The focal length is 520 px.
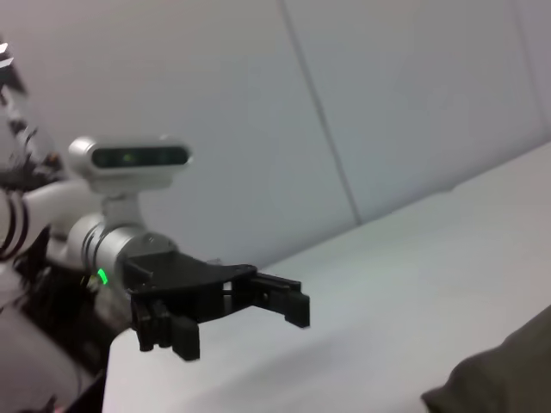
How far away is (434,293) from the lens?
563 mm

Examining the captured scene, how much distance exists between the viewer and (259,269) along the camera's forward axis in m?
0.86

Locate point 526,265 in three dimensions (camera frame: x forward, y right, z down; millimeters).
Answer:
(552, 258, 59)

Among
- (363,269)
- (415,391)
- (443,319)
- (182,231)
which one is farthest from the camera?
(182,231)

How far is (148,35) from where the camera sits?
0.74 meters

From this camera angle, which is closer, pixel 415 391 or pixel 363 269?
pixel 415 391

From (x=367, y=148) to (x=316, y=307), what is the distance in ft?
1.10

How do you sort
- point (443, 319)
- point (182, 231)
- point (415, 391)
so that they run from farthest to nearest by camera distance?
point (182, 231)
point (443, 319)
point (415, 391)

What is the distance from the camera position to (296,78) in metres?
0.81

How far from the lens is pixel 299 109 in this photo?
0.82 meters

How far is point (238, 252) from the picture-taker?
0.85 m

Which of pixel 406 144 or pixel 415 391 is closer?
pixel 415 391

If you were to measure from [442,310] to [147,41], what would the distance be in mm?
533

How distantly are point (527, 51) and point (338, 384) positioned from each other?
2.342ft

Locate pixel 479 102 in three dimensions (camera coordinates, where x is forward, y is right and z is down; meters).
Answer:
(0.902, 0.341, -0.182)

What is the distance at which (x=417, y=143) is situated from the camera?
89.0 cm

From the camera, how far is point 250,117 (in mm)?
806

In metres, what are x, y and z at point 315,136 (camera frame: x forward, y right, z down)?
(0.840, 0.057, -0.117)

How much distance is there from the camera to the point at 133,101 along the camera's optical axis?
759 mm

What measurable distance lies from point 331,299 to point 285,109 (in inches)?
12.82

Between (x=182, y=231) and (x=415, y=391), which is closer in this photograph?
(x=415, y=391)

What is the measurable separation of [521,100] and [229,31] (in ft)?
1.72

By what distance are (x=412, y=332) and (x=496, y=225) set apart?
247 mm
